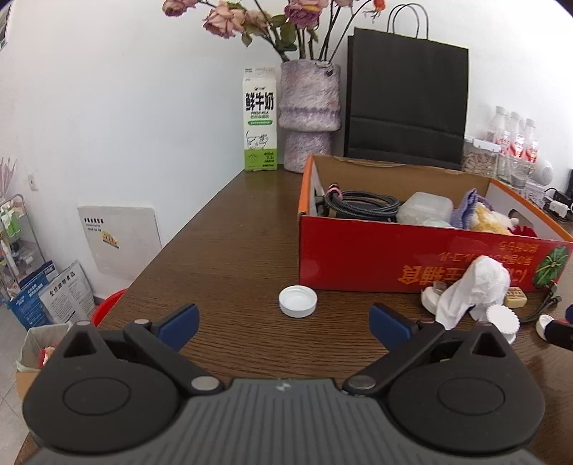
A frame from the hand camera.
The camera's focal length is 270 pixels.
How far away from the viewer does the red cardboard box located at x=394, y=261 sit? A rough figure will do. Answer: roughly 202 millimetres
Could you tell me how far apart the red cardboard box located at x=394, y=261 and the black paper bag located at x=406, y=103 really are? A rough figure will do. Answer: roughly 409 millimetres
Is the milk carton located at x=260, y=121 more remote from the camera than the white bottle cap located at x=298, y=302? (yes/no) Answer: yes
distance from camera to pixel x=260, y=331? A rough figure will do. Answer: roughly 190 millimetres
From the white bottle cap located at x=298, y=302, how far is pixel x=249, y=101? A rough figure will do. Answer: roughly 456 millimetres
